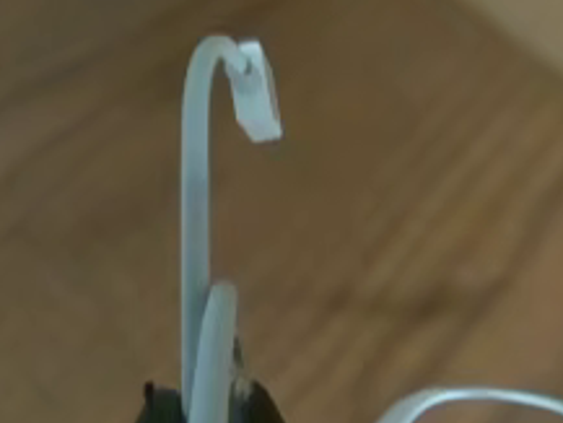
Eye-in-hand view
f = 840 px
Prompt: Please give distance of point (299, 123) from point (416, 157). Report lengths in millimetres.
Response: approx. 49 millimetres

Prompt: I'm checking: point (299, 123) further than 700 millimetres from the camera? (Y/N)
Response: N

Prompt: Taking depth into account, what's the distance between point (79, 149) and point (310, 177) in millimetres?
Response: approx. 96 millimetres

Prompt: Find the depth of point (310, 177). Report lengths in millimetres.
Response: approx. 344 millimetres

